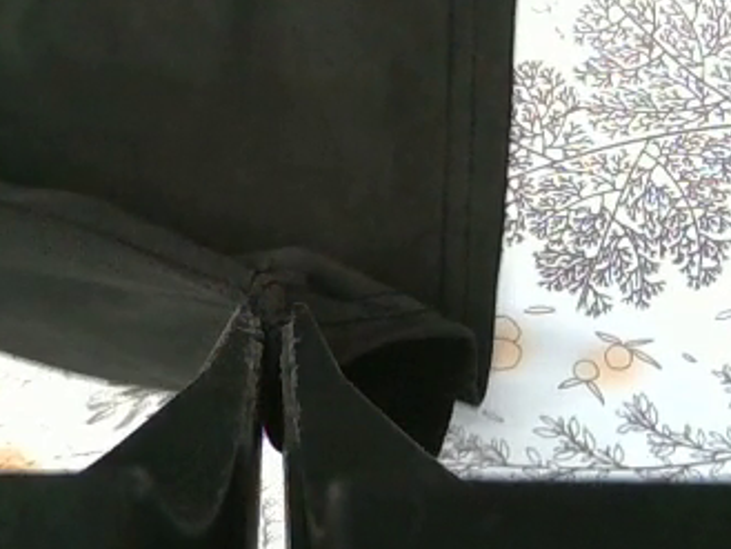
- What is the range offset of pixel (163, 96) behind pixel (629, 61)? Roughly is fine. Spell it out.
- thirty-five millimetres
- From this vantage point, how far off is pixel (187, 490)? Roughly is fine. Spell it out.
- seventy-five millimetres
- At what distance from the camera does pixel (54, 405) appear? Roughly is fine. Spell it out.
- two hundred eighty-five millimetres
